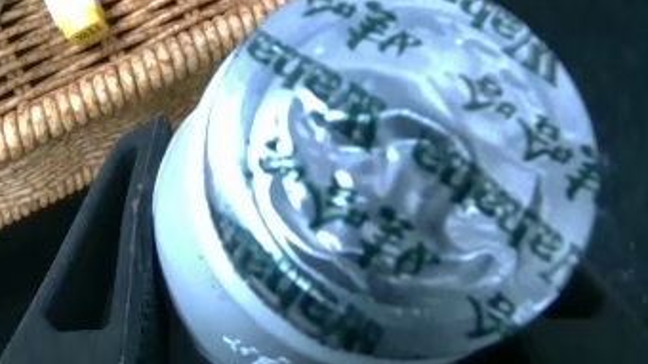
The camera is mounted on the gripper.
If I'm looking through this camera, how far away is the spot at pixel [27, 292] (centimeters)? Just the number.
16.8
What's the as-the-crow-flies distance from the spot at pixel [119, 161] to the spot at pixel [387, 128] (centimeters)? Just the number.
5.3
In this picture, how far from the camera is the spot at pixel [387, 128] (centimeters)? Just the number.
6.6
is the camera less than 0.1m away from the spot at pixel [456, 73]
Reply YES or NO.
YES
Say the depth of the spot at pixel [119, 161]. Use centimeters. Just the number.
10.0
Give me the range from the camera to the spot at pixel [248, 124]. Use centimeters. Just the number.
6.6
